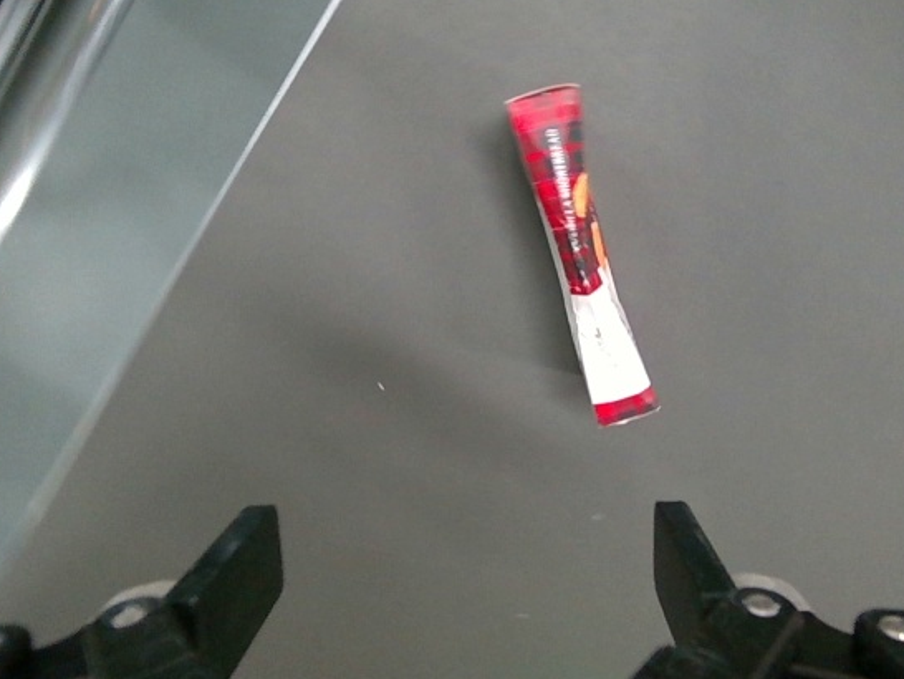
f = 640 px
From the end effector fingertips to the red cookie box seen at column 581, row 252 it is 24.1 centimetres.
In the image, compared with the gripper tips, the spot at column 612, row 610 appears lower.
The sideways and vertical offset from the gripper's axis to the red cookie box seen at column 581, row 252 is 5.6 centimetres right and 4.5 centimetres up.
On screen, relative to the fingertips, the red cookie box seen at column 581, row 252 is higher.
